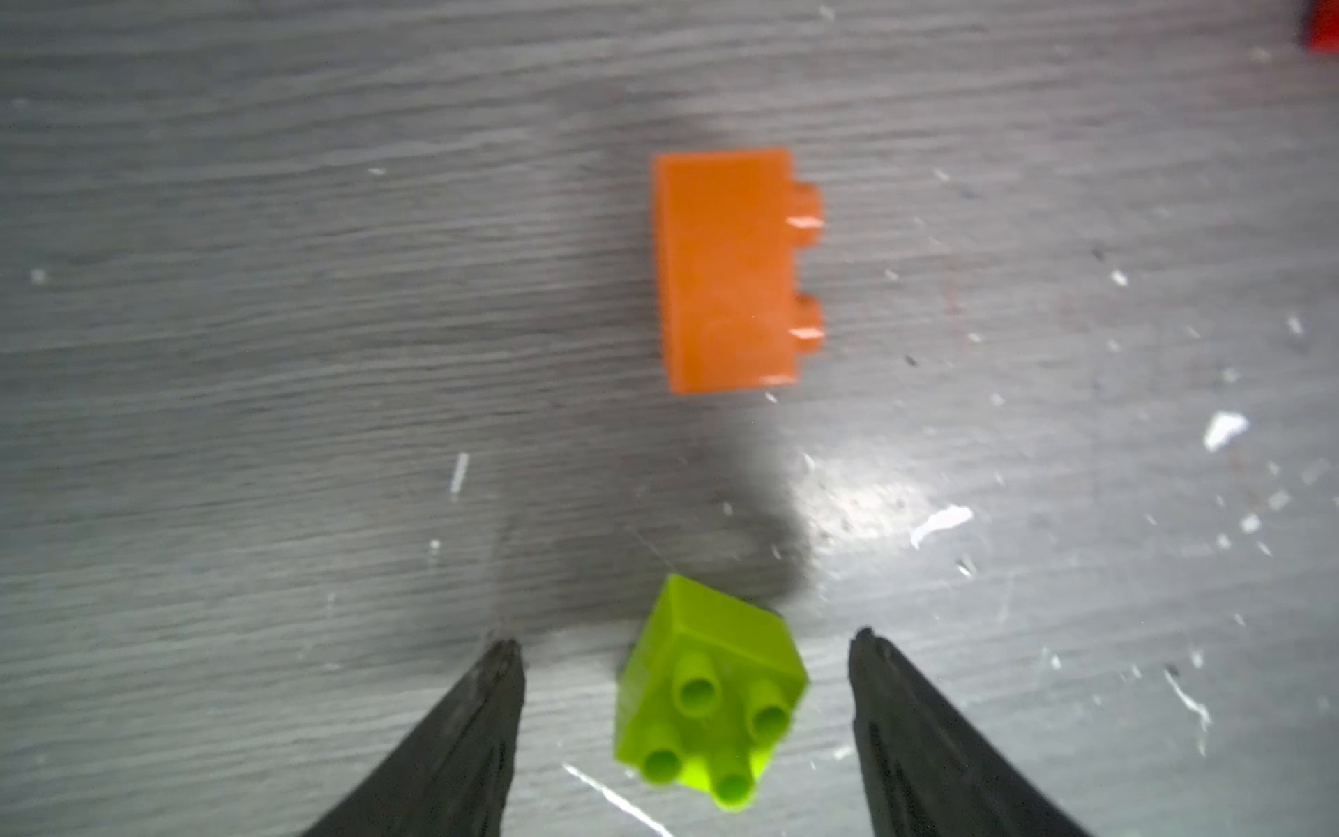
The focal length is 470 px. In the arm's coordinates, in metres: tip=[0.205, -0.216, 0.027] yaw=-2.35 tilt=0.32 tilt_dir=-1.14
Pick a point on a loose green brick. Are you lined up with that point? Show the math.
Loose green brick: at (706, 697)
Spot straight below the gripper: (681, 668)
Offset right in the picture ≈ 0.003 m
Offset up in the picture ≈ 0.006 m (as if seen from straight overhead; perspective puts the point's pixel below the landing spot)
Picture right, in the arm's axes = (cos(yaw), sin(yaw)) = (cos(-2.35), sin(-2.35)) = (-0.703, -0.711)
Picture up, in the arm's axes = (-sin(yaw), cos(yaw)) = (0.711, -0.703)
Move = offset right × picture right + offset up × picture up = 0.003 × (-0.703, -0.711) + 0.006 × (0.711, -0.703) = (0.002, -0.006) m
Target = tip + move = (0.205, -0.216) + (0.002, -0.006) = (0.207, -0.222) m
Length of the move = √(0.002² + (-0.006)²) = 0.006 m
Lined up (within 0.02 m)? 0.006 < 0.02, so yes
